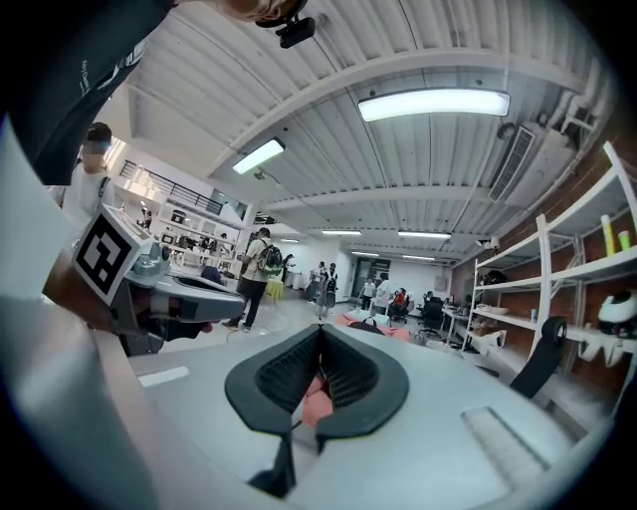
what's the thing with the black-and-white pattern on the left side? a cube with a fiducial marker
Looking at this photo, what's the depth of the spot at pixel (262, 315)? 10.3 ft
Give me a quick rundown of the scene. Fisheye view of a big open indoor workspace with a corrugated white ceiling and several people standing around in the back. Black gripper jaws are in the foreground, with a black-and-white marker cube off to the left. White shelving runs along a brick wall on the right.
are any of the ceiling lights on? Yes, several ceiling lights are lit.
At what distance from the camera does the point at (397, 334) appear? 3.4 ft
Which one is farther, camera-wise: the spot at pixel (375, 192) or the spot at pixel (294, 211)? The spot at pixel (294, 211)
